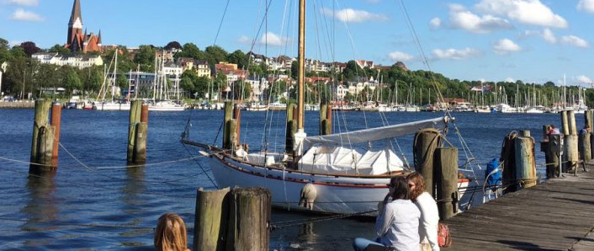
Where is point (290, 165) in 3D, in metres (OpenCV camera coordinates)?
(-0.18, 1.20, 18.09)

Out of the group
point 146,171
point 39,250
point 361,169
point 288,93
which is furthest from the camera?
point 146,171

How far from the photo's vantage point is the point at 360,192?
15.9 metres

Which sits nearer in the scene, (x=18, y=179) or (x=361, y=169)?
(x=361, y=169)

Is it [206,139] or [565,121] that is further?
[206,139]

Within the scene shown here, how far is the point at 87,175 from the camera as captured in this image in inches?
1075

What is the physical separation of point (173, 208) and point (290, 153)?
413cm

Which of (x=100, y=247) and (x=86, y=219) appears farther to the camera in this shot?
(x=86, y=219)

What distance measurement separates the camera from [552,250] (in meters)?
7.69

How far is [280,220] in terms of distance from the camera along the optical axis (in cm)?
1714

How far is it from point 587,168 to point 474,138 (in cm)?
4454

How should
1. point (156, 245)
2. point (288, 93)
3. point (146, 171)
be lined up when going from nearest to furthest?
1. point (156, 245)
2. point (288, 93)
3. point (146, 171)

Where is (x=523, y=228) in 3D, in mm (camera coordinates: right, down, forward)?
(3544, 1614, 9123)

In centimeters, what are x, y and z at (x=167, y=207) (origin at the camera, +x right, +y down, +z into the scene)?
(-418, 265, 1970)

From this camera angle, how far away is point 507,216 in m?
10.1

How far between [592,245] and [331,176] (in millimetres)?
8830

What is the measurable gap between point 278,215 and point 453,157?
7.71m

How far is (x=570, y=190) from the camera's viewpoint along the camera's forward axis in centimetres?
1311

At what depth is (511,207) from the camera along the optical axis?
1097 centimetres

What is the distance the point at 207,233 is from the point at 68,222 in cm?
1138

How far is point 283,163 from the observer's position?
17432mm

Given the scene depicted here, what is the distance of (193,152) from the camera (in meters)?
42.0

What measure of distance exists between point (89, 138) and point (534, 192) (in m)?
45.5
